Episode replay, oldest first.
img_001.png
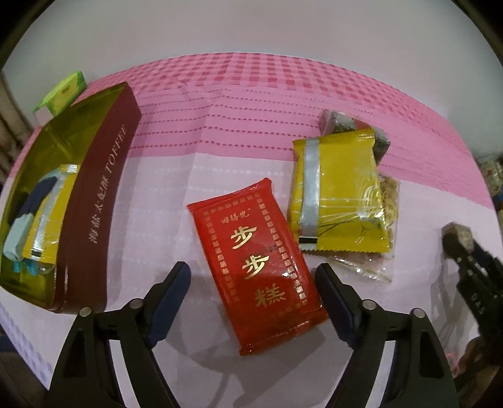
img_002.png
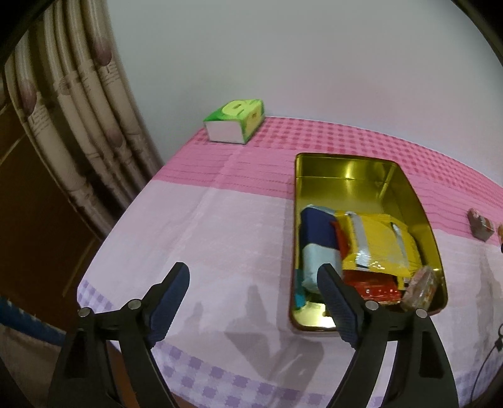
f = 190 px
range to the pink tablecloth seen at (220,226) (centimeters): 26.5
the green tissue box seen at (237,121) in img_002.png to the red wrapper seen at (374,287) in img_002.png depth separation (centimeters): 22.7
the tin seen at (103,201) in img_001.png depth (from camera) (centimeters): 12.0
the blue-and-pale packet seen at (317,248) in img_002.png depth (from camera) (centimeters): 18.4
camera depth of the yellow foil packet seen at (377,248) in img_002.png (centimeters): 14.6
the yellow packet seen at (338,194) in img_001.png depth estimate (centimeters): 11.7
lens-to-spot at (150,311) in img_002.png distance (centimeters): 6.4
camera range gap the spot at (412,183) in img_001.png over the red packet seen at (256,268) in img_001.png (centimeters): 5.3
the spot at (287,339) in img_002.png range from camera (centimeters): 16.1
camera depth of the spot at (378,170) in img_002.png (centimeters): 25.9
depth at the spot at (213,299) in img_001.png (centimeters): 11.0
